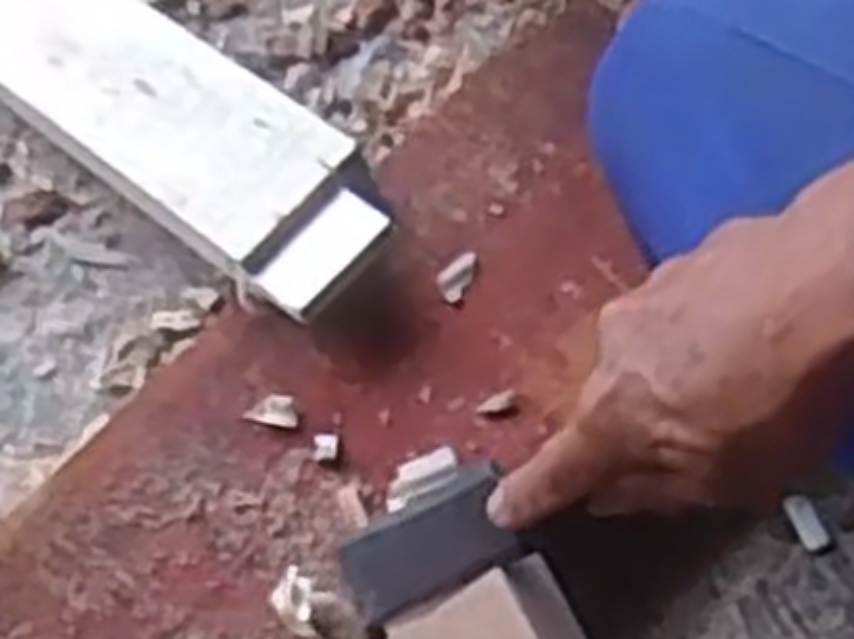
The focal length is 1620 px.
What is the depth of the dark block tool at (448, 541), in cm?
62.2
